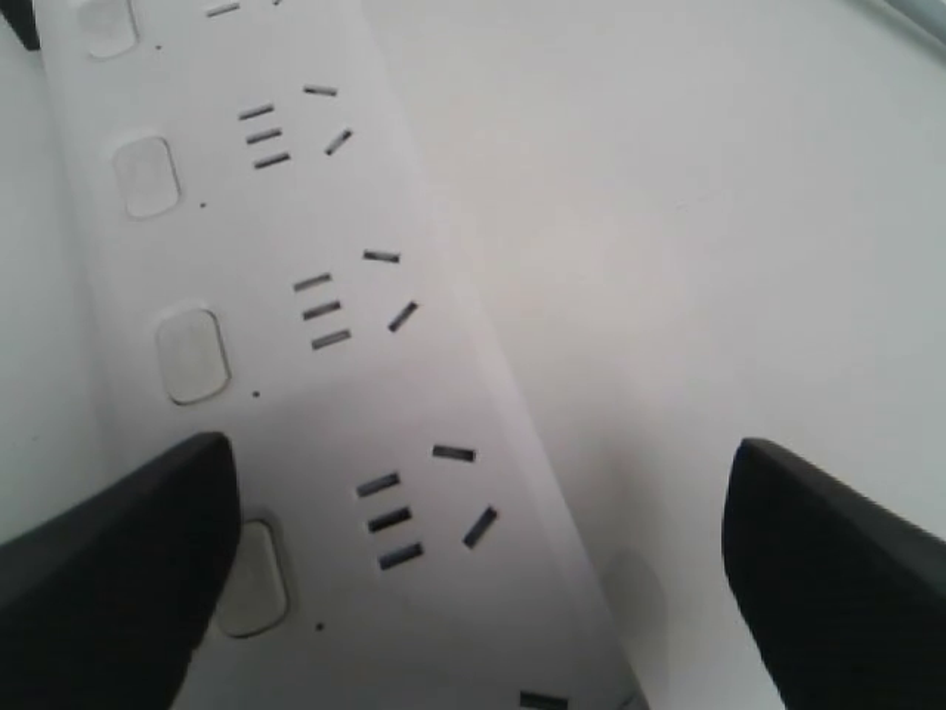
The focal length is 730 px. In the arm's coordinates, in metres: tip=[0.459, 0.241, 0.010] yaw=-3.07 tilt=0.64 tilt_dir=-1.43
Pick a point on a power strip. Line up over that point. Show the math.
Power strip: at (287, 309)
Going straight down, the gripper lands at: (481, 529)
Offset right in the picture ≈ -0.035 m
Offset up in the picture ≈ 0.036 m
Picture right, in the arm's axes = (cos(yaw), sin(yaw)) = (cos(-3.07), sin(-3.07)) = (-0.997, -0.072)
Picture up, in the arm's axes = (-sin(yaw), cos(yaw)) = (0.072, -0.997)
Move = offset right * picture right + offset up * picture up = -0.035 * (-0.997, -0.072) + 0.036 * (0.072, -0.997) = (0.037, -0.033) m
Target = tip + move = (0.459, 0.241) + (0.037, -0.033) = (0.496, 0.208) m
Length of the move = sqrt(0.037^2 + (-0.033)^2) = 0.050 m
Lined up already (within 0.02 m)? 0.050 >= 0.02, so no
